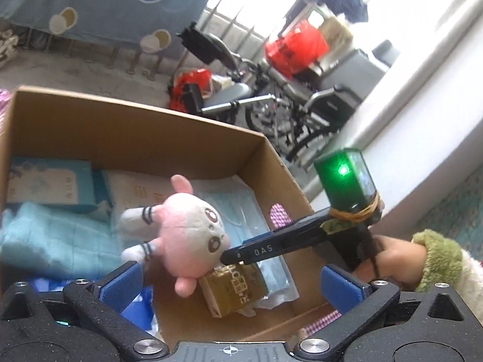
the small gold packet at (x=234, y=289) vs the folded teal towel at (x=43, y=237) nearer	folded teal towel
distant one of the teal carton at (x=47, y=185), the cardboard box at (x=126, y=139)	cardboard box
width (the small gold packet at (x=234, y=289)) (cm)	5.2
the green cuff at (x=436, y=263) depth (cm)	22.9
